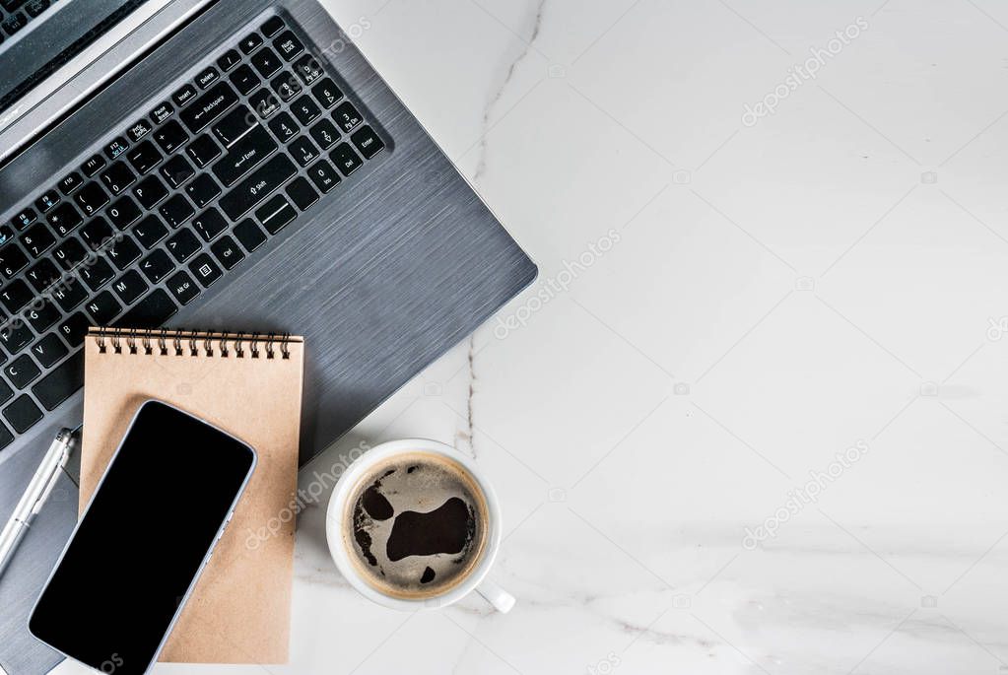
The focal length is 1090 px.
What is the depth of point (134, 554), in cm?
58.2
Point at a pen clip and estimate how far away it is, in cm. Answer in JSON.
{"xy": [49, 485], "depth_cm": 58.4}
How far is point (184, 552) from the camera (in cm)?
58.3
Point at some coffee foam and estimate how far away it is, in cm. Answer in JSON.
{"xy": [415, 525], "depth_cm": 60.5}
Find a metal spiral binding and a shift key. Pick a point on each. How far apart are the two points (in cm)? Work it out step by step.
Metal spiral binding: at (194, 344), depth: about 58.9 cm
Shift key: at (257, 186), depth: about 59.0 cm
Offset across the image: about 9.2 cm
Depth offset = 59.0 - 58.9 = 0.1 cm
Total distance = sqrt(offset across the image^2 + depth offset^2) = sqrt(9.2^2 + 0.1^2) = 9.2 cm
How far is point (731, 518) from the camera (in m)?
0.641
